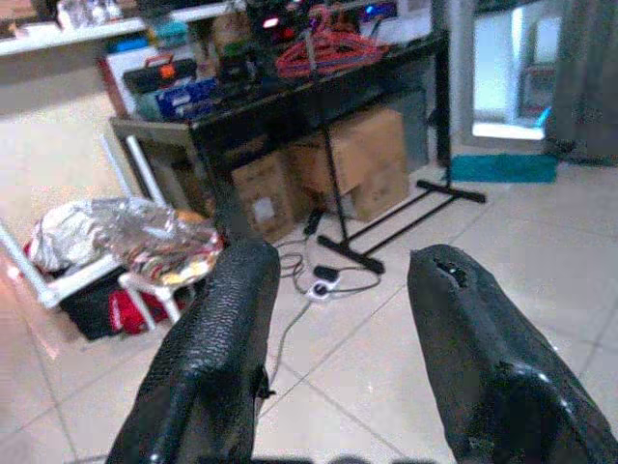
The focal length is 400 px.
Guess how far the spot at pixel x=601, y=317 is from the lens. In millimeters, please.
The camera is separated from the spot at pixel x=601, y=317 by 1071 millimeters.
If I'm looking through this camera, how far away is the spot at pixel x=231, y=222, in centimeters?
The distance between the lens and the spot at pixel x=231, y=222 is 126.9 centimeters.
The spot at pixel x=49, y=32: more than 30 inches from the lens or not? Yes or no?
Yes.
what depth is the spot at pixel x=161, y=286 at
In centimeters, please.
The spot at pixel x=161, y=286 appears at a camera distance of 117.4 centimeters.
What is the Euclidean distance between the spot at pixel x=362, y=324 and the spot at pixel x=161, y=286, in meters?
The direct distance between the spot at pixel x=362, y=324 and the spot at pixel x=161, y=286 works out to 0.618 meters.
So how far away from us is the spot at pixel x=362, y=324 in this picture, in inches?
The spot at pixel x=362, y=324 appears at a camera distance of 48.1 inches.
